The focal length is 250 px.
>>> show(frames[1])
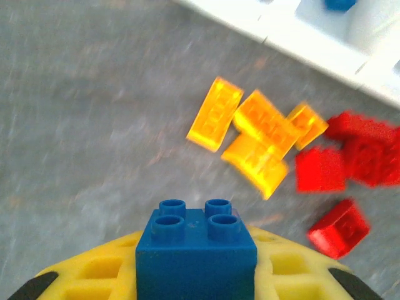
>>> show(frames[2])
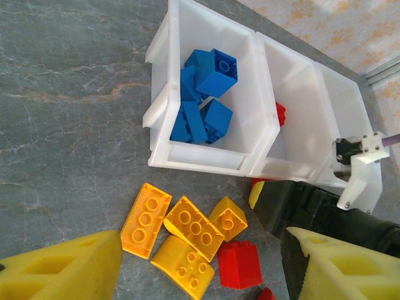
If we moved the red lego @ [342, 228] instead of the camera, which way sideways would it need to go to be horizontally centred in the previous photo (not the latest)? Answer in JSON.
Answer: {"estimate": "left"}
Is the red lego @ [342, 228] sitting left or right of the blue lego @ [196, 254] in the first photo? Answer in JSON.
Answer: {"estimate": "right"}
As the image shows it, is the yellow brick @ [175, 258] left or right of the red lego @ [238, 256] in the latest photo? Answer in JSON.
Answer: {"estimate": "left"}
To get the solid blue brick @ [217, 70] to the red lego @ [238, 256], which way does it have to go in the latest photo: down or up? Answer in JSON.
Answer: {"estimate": "down"}
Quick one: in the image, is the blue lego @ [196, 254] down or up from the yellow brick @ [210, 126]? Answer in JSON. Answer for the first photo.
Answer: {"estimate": "down"}
